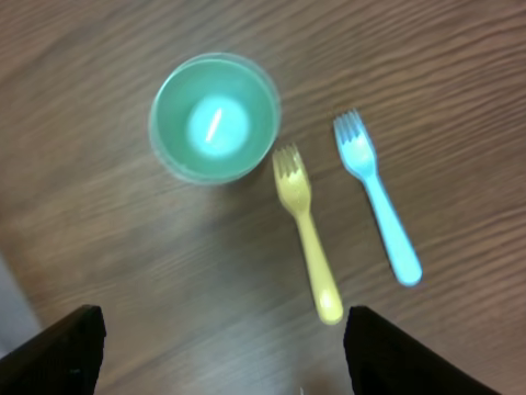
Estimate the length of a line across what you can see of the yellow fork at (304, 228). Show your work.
Real size ≈ 15.8 cm
Opposite edges: (283, 148), (330, 323)
Size in the image = √((330 - 283)² + (323 - 148)²) = 181 px
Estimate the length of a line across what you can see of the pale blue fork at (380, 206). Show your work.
Real size ≈ 15.8 cm
Opposite edges: (341, 116), (414, 285)
Size in the image = √((414 - 341)² + (285 - 116)²) = 184 px
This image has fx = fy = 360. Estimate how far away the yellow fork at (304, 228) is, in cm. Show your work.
Distance from the camera = focal length × real size / size in the image = 360 × 15.8 / 181 = 31.4 cm
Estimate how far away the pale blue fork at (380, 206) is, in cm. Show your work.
Distance from the camera = focal length × real size / size in the image = 360 × 15.8 / 184 = 30.9 cm
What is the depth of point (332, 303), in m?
0.31
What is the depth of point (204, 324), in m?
0.32
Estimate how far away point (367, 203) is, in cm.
30.4
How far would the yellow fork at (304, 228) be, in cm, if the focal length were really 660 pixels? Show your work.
Distance from the camera = focal length × real size / size in the image = 660 × 15.8 / 181 = 57.6 cm
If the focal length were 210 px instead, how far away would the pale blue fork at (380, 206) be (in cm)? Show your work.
Distance from the camera = focal length × real size / size in the image = 210 × 15.8 / 184 = 18.0 cm
